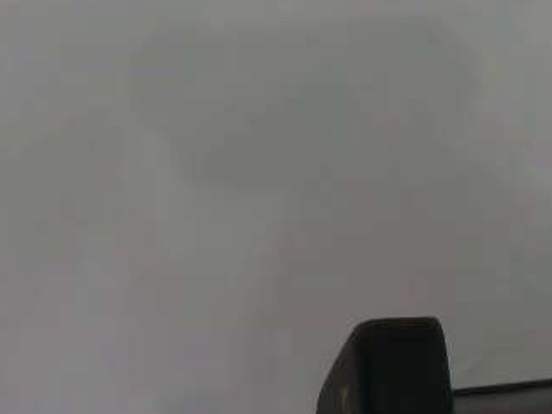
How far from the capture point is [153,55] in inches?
14.91

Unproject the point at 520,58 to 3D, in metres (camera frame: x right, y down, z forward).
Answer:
(0.077, -0.047, 0.338)

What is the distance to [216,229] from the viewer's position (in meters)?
0.35

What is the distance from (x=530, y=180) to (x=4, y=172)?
0.19m

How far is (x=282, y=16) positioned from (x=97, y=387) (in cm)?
14.5

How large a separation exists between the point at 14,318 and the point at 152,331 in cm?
5.3

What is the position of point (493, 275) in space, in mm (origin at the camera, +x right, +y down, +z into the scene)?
(64, 20, 317)

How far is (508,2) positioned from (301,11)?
0.227ft

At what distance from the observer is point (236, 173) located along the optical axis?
352 mm

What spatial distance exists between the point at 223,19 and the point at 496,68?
0.10 m

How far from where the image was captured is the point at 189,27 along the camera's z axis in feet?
1.24

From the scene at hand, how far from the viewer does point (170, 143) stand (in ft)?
1.19

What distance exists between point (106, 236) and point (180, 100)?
2.20 inches

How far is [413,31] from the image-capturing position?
0.35m

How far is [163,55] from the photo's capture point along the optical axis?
37.8 centimetres

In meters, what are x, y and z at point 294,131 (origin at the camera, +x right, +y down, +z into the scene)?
(0.006, -0.026, 0.352)

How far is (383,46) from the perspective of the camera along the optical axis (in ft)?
1.16

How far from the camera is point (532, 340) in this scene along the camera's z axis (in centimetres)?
30.8
